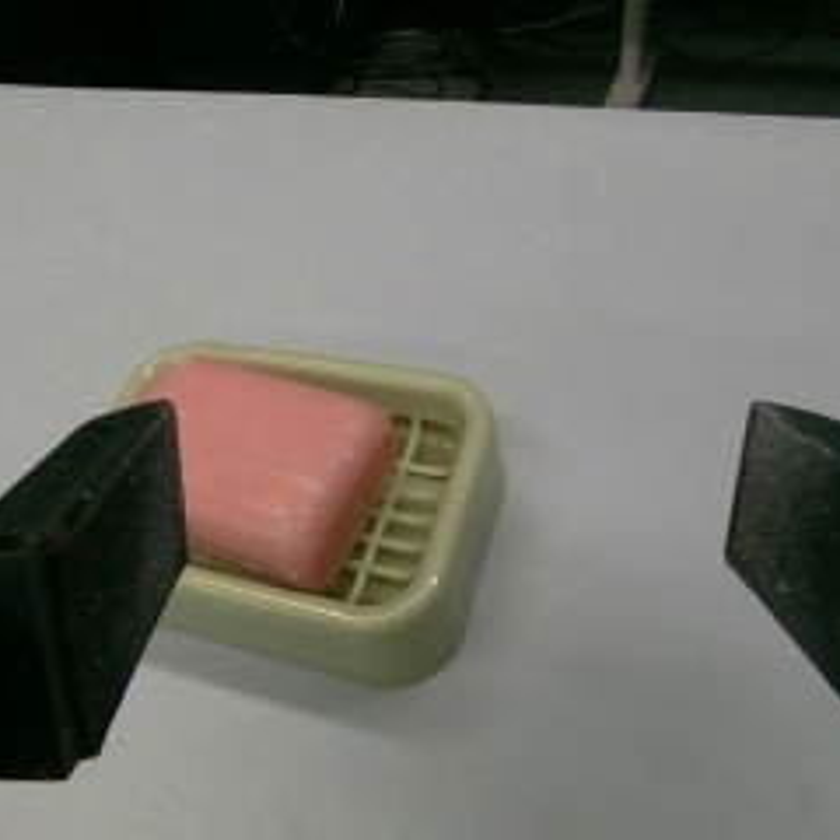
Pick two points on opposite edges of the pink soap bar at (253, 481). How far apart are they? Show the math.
Real size ≈ 5.3 cm
Endpoints: (231, 563), (281, 380)
Apparent size = √((281 - 231)² + (563 - 380)²) = 190 px
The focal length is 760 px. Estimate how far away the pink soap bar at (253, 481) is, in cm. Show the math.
Depth = focal length × real size / apparent size = 760 × 5.3 / 190 = 21.2 cm
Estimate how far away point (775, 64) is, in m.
1.516
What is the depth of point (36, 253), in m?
0.364
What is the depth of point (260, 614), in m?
0.194
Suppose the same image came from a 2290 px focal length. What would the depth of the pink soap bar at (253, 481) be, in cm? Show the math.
Depth = focal length × real size / apparent size = 2290 × 5.3 / 190 = 63.9 cm
